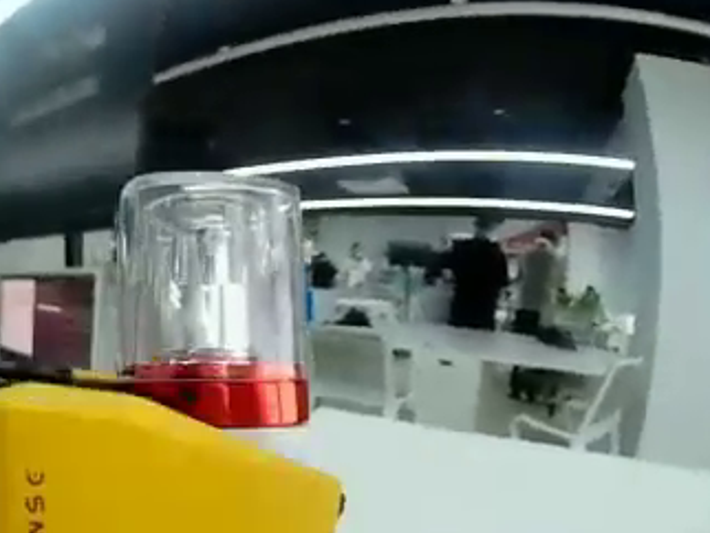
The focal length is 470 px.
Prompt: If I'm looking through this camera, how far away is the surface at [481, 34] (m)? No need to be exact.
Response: About 2.82 m.

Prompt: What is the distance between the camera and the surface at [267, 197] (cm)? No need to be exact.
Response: Maybe 9 cm.

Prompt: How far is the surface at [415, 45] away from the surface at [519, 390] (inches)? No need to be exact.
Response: Looks like 92 in.

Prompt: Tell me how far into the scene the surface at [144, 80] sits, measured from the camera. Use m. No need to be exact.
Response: The surface at [144, 80] sits about 0.47 m away.

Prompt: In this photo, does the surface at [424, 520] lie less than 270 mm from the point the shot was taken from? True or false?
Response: false

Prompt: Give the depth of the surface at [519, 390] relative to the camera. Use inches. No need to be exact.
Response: 103 in, roughly.

